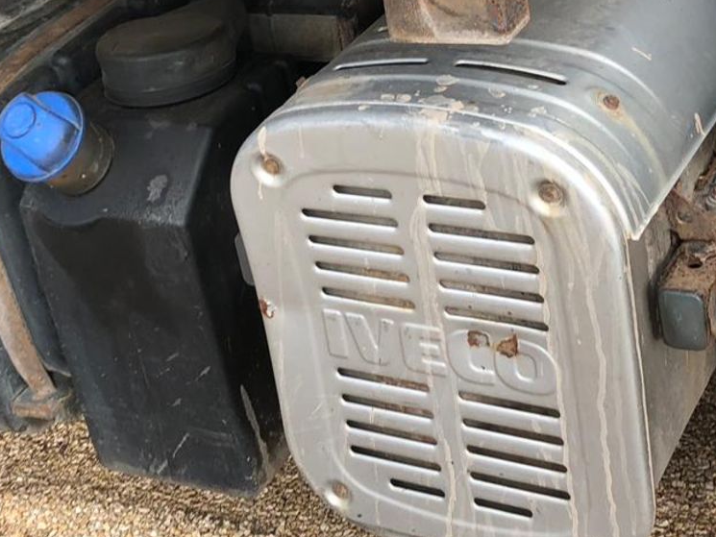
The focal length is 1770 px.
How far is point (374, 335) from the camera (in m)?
2.23
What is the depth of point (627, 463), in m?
2.16
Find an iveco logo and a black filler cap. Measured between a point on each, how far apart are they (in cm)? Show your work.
Iveco logo: at (441, 351), depth ~ 218.4 cm
Black filler cap: at (172, 53), depth ~ 245.2 cm
Gap in the image plane ~ 52.0 cm
Depth gap = 245.2 - 218.4 = 26.8 cm
Distance = sqrt(gap in the image plane**2 + depth gap**2) = sqrt(52.0**2 + 26.8**2) = 58.5 cm
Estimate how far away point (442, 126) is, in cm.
204.3
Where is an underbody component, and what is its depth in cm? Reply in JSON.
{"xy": [509, 241], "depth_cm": 206.5}
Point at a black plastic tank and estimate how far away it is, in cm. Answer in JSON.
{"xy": [162, 256], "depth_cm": 242.3}
